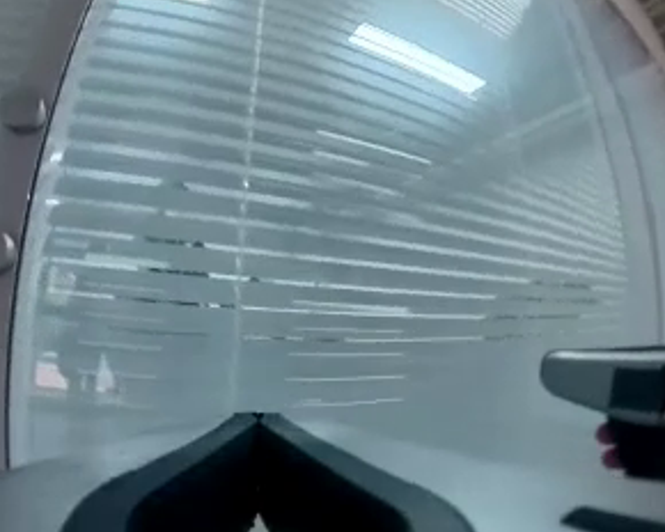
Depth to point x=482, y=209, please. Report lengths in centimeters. 39 cm.
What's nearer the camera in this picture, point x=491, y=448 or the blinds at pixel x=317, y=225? The blinds at pixel x=317, y=225.
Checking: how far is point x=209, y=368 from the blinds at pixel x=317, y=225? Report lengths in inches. 6 in.
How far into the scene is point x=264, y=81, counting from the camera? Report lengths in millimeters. 280 mm.
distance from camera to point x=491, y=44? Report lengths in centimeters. 48 cm.
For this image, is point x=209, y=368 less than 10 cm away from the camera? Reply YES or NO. NO.
